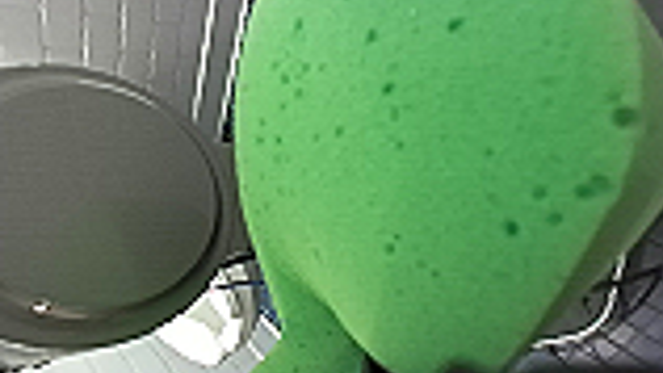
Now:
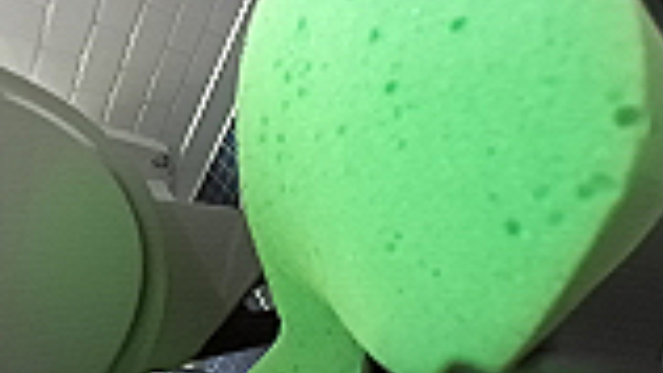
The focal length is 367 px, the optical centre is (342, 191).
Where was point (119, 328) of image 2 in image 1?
[212, 221]
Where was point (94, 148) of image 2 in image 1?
[165, 112]
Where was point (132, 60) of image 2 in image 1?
[127, 42]
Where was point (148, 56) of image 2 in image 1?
[141, 34]
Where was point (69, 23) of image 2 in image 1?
[62, 17]
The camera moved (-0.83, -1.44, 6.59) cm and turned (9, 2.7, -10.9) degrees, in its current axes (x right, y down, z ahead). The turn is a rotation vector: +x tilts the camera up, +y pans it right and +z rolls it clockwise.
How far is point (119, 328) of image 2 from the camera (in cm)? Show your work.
Match in image 1: (212, 221)
Lens distortion: small
Corrected for the turn = (212, 221) rotated by (-9, -2.7, 10.9) degrees = (180, 253)
Parallax in y = 253 − 328 = -75 px
Pixels from centre = 253 − 191 = 62 px
Depth = (focal length × move down − pixels from centre × move ahead) ÷ parallax = (367 × (-1.44) − 62 × 6.59) ÷ (-75) = (-528.48 − 408.58) ÷ (-75) = -937.06 ÷ (-75) = 12.5 cm
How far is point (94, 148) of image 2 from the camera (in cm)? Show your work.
Match in image 1: (165, 112)
Lens distortion: small
Corrected for the turn = (165, 112) rotated by (-9, -2.7, 10.9) degrees = (161, 136)
Parallax in x = 161 − 94 = 67 px
Pixels from centre = 161 − 342 = -181 px
Depth = (focal length × move right − pixels from centre × move ahead) ÷ parallax = (367 × (-0.83) − (-181) × 6.59) ÷ 67 = (-304.61 − (-1192.79)) ÷ 67 = 888.18 ÷ 67 = 13.3 cm
